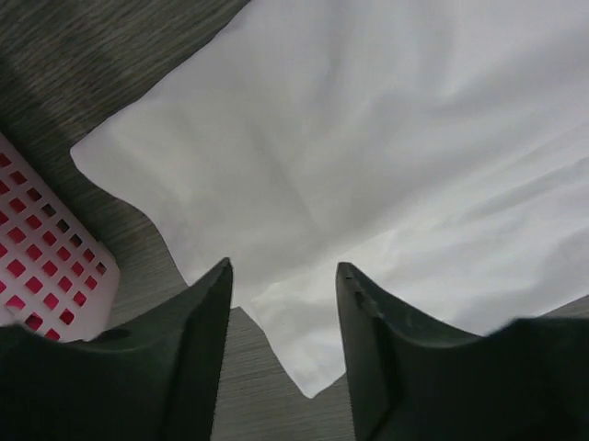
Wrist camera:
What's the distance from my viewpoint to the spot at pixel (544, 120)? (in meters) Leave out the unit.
0.153
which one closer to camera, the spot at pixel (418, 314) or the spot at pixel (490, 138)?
spot at pixel (418, 314)
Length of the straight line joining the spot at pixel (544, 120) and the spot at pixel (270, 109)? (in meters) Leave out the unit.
0.120
